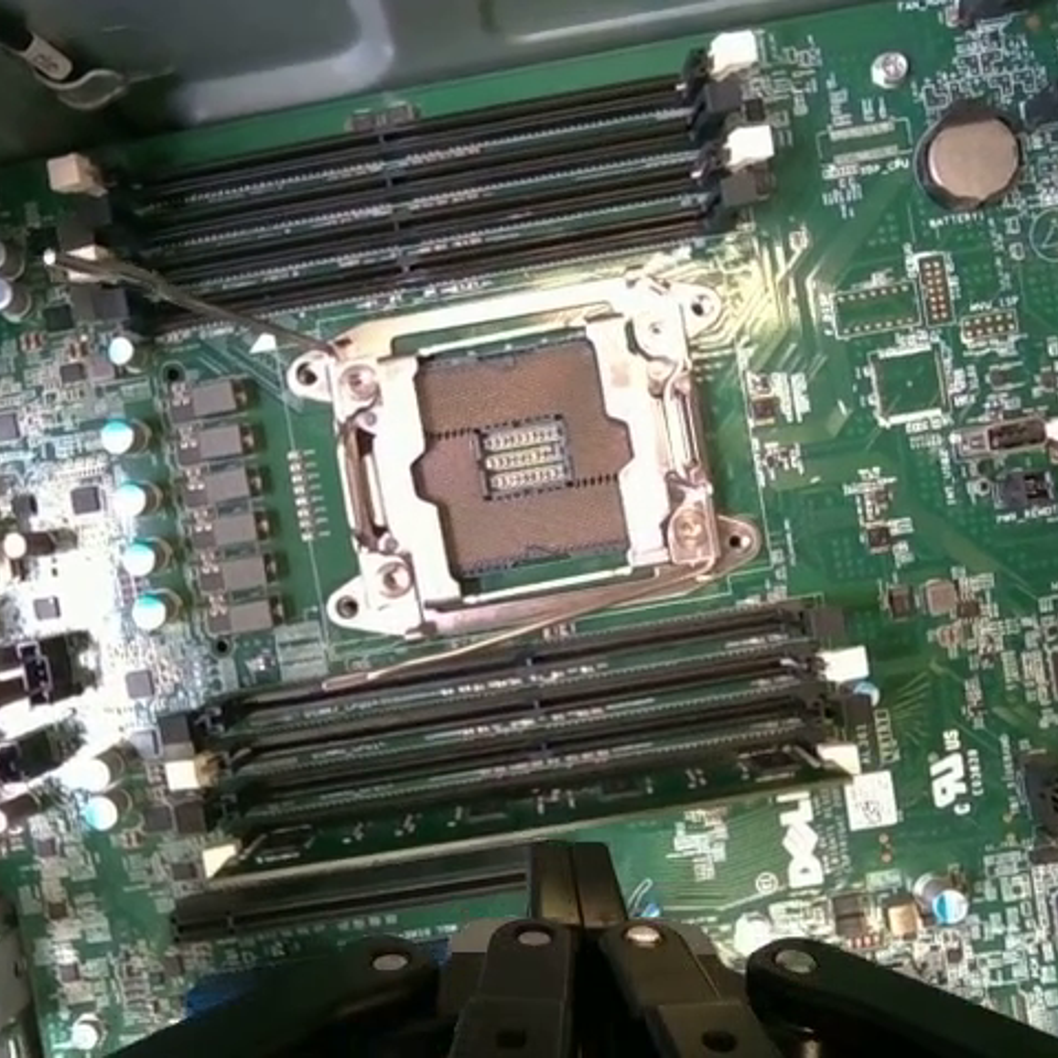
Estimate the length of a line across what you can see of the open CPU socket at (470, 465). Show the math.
Actual size ≈ 8.4 cm
Edge pixels: (342, 486), (699, 430)
Apparent size = √((699 − 342)² + (486 − 430)²) = 361 px
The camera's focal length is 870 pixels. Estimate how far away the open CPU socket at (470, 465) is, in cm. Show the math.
Depth = focal length × actual size / apparent size = 870 × 8.4 / 361 = 20.2 cm
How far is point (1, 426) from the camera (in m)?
0.210
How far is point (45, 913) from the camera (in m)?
0.214
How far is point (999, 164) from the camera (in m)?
0.196
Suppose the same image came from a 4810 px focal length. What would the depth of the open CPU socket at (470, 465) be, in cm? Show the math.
Depth = focal length × actual size / apparent size = 4810 × 8.4 / 361 = 111.9 cm
